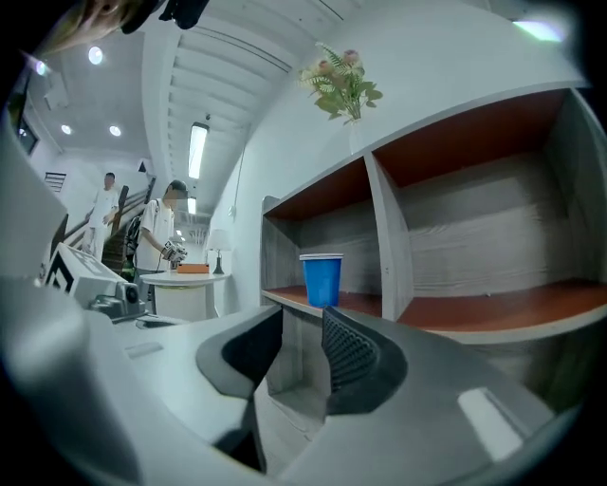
Q: Can you tell how far the surface at x=319, y=269 is from the camera?
(A) 0.110m
(B) 0.211m
A: (B)
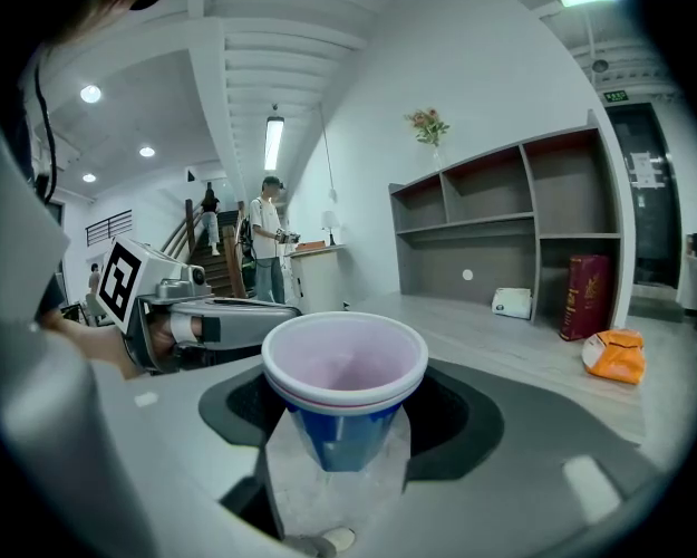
Q: Can you tell how far the surface at x=409, y=233 is from the camera?
(A) 1.166m
(B) 1.647m
(C) 2.328m
(D) 0.825m
A: (D)
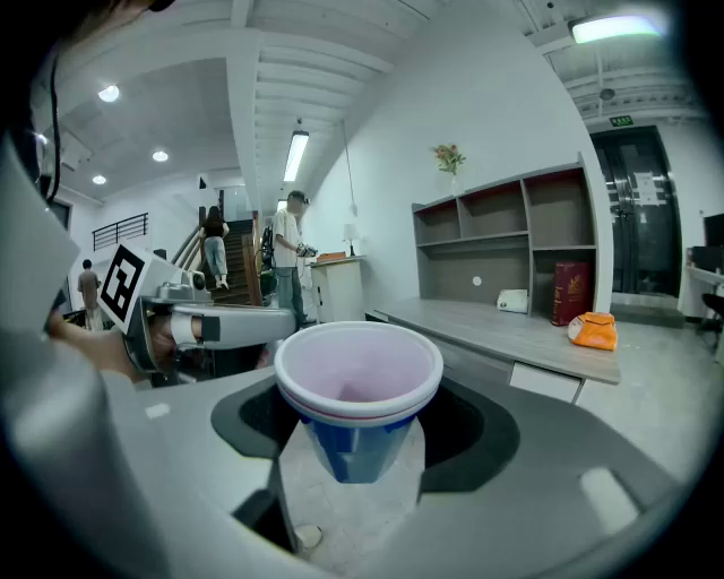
Q: Can you tell how far the surface at x=364, y=374 is from the camera?
(A) 0.097m
(B) 0.044m
(C) 0.020m
(D) 0.210m
A: (A)
